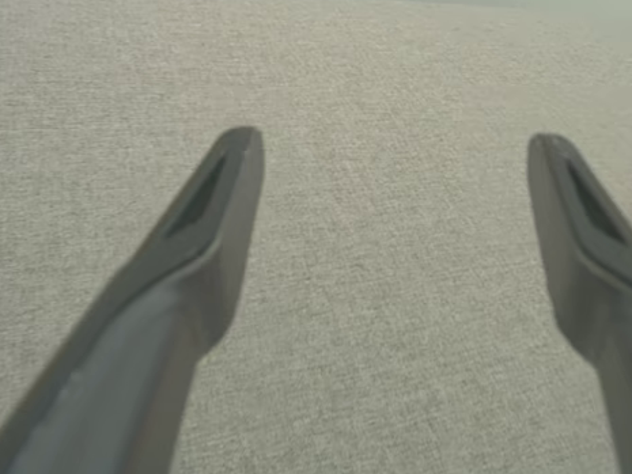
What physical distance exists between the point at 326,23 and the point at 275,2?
0.146ft

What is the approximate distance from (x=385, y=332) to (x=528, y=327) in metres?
0.059

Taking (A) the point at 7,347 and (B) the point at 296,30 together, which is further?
(B) the point at 296,30

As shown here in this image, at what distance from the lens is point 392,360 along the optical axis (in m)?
0.235

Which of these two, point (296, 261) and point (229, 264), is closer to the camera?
point (229, 264)

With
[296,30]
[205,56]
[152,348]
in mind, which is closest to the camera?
[152,348]

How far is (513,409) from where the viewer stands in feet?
0.766

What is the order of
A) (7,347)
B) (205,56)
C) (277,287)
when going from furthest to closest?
1. (205,56)
2. (277,287)
3. (7,347)

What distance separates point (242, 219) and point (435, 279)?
181mm

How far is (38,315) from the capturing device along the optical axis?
0.217 meters

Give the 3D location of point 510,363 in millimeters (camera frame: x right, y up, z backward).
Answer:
(70, -45, -245)

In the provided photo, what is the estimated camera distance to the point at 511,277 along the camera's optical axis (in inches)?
10.73

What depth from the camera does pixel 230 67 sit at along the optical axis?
1.096ft

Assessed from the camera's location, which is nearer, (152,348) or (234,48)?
(152,348)

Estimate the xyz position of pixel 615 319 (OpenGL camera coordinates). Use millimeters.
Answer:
(35, -10, -78)

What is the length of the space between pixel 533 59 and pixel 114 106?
280 millimetres

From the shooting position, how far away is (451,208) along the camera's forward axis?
0.960 feet

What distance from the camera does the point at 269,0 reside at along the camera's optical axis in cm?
42.5

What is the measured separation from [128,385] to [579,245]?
0.181ft

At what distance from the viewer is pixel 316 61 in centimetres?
35.7

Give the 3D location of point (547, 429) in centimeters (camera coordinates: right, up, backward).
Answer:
(7.8, -6.5, -23.2)

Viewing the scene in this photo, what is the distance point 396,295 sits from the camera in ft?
0.831
